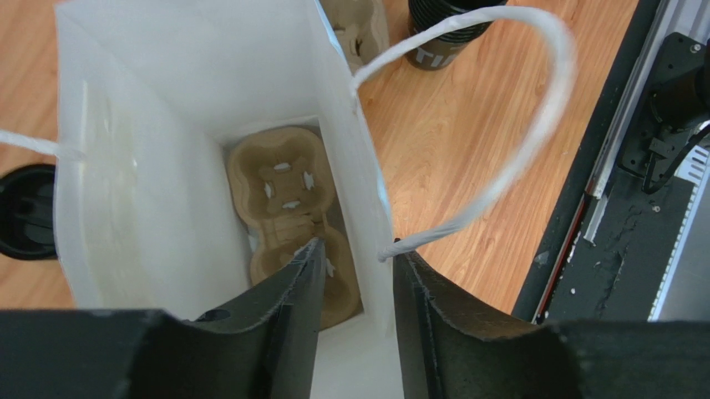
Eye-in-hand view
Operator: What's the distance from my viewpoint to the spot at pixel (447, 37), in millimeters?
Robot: 350
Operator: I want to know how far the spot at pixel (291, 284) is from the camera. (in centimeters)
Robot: 9.2
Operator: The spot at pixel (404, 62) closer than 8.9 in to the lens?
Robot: nope
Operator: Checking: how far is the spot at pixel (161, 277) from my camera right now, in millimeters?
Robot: 211
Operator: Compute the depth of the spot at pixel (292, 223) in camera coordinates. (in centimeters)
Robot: 37.2
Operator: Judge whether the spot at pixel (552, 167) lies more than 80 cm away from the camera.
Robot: nope
